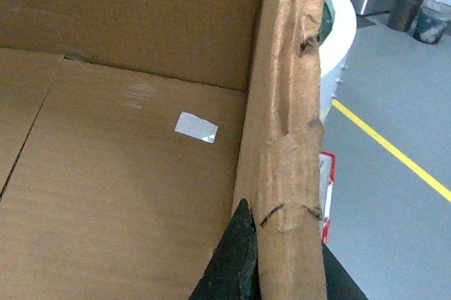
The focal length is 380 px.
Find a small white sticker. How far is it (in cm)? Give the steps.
Position in the image: (191, 126)
Edge pixels: (178, 121), (215, 133)
Apparent size = √((215 - 178)² + (133 - 121)²) = 39 px
Actual size ≈ 3.0 cm
Distance from the camera = focal length · actual size / apparent size = 380 · 3.0 / 39 = 29.2 cm
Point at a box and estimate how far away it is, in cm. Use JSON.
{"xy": [98, 15], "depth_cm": 25.6}
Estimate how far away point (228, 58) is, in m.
0.272
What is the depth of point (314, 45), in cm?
8.7
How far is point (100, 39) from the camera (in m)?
0.281
